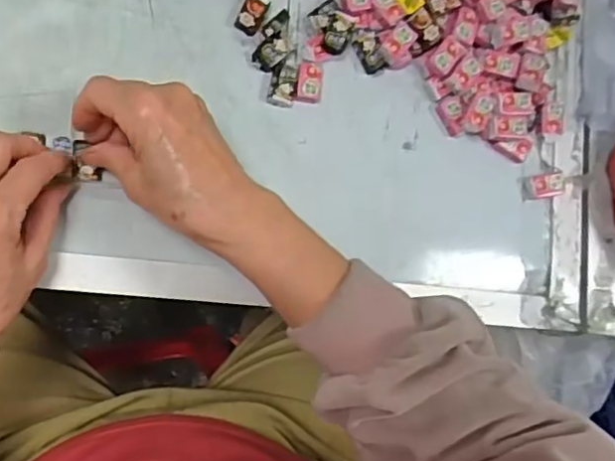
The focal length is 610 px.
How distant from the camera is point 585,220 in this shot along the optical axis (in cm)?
51.4

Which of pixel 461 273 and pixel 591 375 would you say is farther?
pixel 591 375

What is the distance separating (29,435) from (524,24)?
18.05 inches

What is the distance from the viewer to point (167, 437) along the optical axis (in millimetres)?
379

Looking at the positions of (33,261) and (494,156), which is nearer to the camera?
(33,261)

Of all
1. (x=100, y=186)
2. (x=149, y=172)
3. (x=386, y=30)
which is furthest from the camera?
(x=386, y=30)

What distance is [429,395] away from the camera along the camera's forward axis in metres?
0.326

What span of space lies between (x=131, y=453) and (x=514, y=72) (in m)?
0.379

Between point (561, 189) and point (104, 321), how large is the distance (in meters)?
0.717

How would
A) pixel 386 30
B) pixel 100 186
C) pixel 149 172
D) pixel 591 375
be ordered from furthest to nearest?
pixel 591 375, pixel 386 30, pixel 100 186, pixel 149 172

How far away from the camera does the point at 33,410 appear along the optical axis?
42.6 cm

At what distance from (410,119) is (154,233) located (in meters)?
0.207

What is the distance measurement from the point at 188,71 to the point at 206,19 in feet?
0.128

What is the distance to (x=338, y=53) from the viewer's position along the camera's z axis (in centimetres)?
44.2

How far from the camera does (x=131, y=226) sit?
393 millimetres

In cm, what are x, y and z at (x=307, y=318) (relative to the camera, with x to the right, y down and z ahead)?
(-0.2, 4.9, 34.0)

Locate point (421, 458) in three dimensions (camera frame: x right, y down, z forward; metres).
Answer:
(0.057, 0.120, 0.331)

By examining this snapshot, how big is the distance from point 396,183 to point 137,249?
0.194 m

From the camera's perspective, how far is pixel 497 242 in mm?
488

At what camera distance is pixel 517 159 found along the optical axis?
0.495m

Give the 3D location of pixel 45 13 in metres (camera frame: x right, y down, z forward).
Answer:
(-0.174, -0.144, 0.387)

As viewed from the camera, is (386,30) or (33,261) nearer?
(33,261)

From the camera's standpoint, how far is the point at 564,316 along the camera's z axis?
496mm
